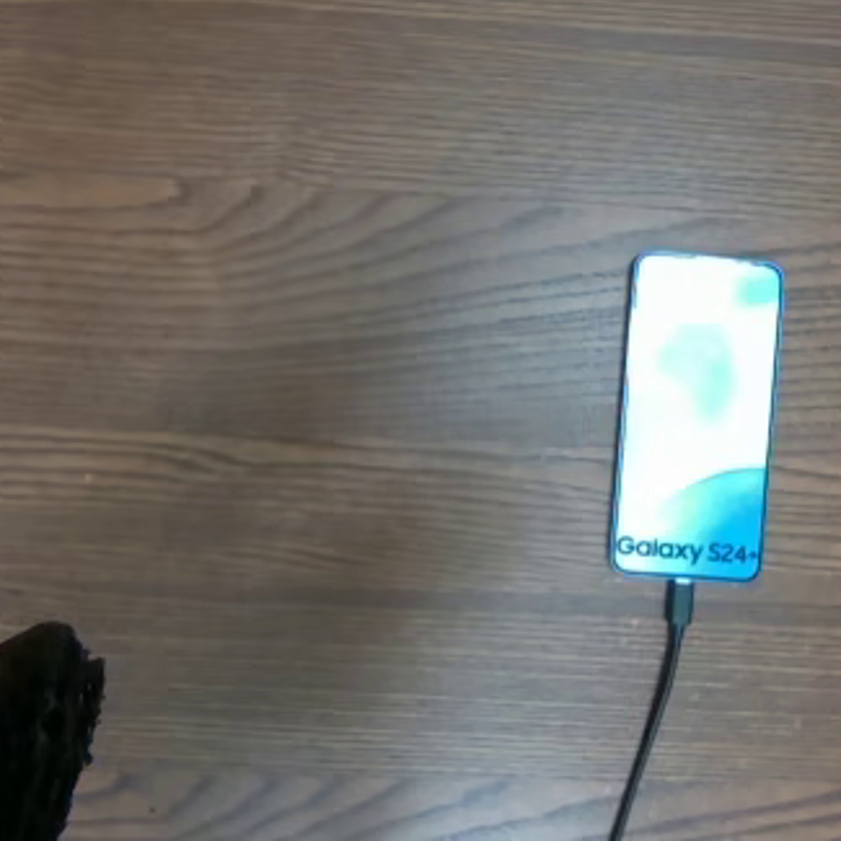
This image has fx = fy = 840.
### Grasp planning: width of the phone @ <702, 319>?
I'd estimate 7.5 centimetres.

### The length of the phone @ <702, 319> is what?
Roughly 15.8 centimetres at its longest.

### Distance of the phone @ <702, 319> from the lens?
The phone @ <702, 319> sits about 41.3 centimetres away.

